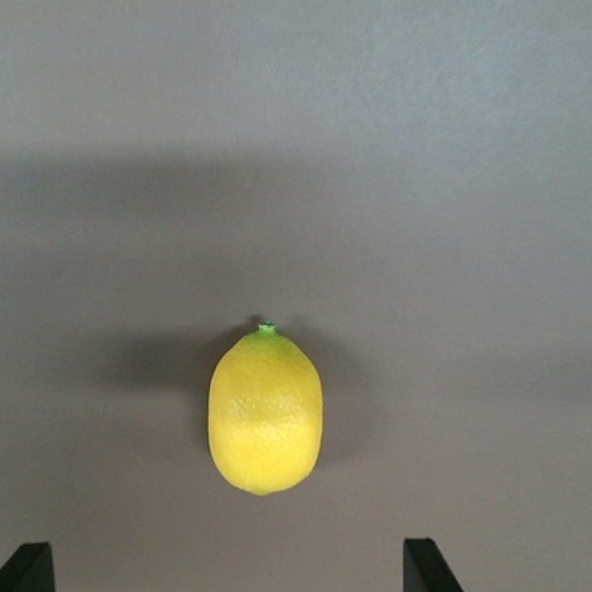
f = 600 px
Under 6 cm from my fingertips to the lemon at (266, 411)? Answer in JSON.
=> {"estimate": false}
